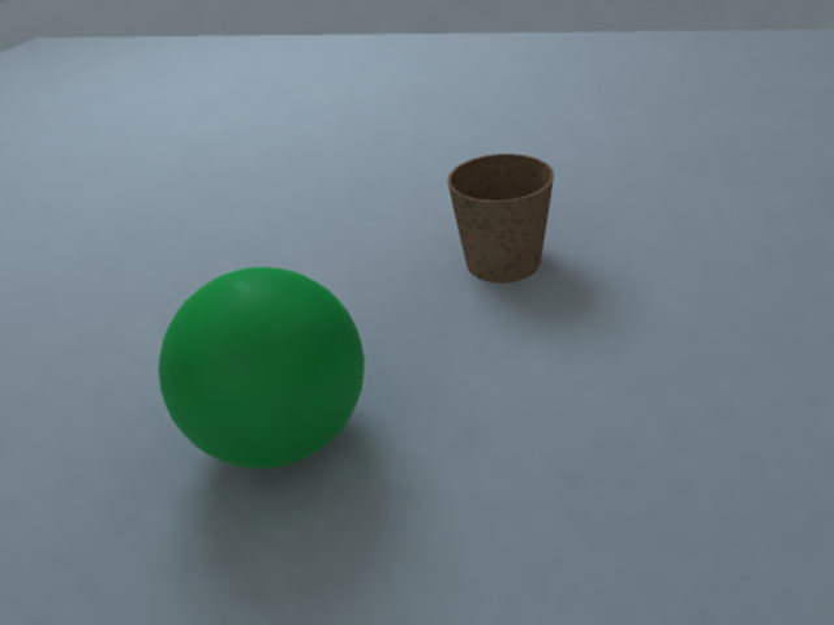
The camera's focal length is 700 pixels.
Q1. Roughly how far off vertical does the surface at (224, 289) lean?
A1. 81 degrees

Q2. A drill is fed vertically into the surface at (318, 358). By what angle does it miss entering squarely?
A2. 63 degrees

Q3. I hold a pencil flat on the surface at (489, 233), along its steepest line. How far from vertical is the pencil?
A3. 7 degrees

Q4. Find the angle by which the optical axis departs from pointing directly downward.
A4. 53 degrees

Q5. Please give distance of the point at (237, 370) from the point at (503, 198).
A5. 0.17 meters

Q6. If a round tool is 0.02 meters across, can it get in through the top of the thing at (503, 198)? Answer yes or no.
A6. yes

